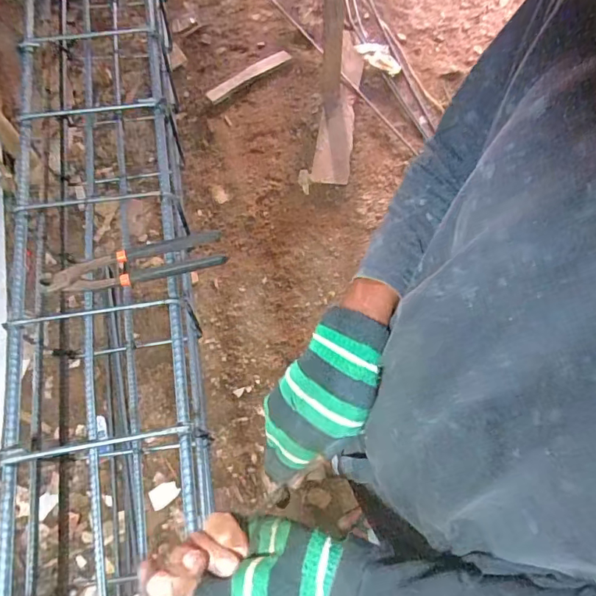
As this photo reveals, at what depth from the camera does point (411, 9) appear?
1939 mm

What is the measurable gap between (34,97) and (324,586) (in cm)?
205.7

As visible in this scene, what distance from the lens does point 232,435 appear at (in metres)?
1.375

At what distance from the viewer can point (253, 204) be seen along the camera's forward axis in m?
1.616

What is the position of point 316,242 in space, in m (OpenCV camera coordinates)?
(0.063, -0.185, 1.568)

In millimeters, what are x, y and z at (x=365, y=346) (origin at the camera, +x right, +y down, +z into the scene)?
(57, 41, 396)

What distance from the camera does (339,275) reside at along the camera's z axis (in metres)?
1.534

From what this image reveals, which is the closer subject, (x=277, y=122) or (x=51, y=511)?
(x=51, y=511)

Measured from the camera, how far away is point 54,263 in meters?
1.616

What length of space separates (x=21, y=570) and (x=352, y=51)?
2.023m

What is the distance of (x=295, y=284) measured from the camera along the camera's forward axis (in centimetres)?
151.7

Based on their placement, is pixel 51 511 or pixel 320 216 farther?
pixel 320 216

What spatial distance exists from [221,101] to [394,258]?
5.020 ft

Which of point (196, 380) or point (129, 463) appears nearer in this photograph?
point (196, 380)

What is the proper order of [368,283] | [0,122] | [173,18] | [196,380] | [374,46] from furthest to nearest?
1. [173,18]
2. [374,46]
3. [0,122]
4. [196,380]
5. [368,283]

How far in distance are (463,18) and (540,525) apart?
2.173 m

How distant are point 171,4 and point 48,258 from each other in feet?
4.141

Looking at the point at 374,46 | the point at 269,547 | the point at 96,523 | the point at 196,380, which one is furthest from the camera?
the point at 374,46

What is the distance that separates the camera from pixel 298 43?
6.255 feet

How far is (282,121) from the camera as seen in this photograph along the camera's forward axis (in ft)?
5.726

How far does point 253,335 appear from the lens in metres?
1.451

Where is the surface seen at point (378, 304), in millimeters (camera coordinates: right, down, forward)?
(70, 5, 410)

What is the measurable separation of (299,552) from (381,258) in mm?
255
